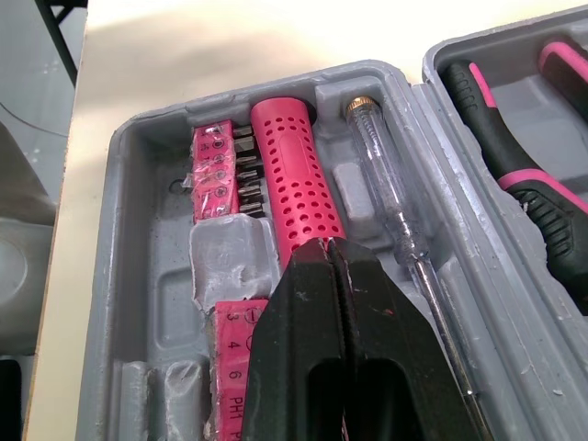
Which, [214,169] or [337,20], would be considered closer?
[214,169]

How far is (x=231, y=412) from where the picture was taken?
0.306ft

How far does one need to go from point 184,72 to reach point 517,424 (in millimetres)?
196

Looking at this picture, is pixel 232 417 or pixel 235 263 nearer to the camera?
pixel 232 417

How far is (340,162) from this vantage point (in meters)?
0.139

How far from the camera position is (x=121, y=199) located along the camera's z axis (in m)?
0.132

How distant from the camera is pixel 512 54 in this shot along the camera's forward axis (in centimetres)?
14.4

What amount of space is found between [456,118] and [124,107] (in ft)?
0.508

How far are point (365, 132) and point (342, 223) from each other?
3.8 centimetres

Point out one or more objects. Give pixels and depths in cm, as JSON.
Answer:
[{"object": "pink perforated handle", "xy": [288, 175], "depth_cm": 12.4}]

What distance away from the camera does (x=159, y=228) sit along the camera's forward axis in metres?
0.138

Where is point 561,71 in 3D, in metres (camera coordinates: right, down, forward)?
(0.102, -0.058, 0.136)

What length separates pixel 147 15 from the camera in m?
0.216

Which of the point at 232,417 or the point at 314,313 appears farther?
the point at 232,417

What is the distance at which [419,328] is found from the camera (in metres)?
0.063

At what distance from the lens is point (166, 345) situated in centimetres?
11.4

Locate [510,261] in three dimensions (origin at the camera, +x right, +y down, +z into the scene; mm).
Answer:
(61, 11, 102)

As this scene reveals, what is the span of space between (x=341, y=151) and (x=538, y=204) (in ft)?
0.225
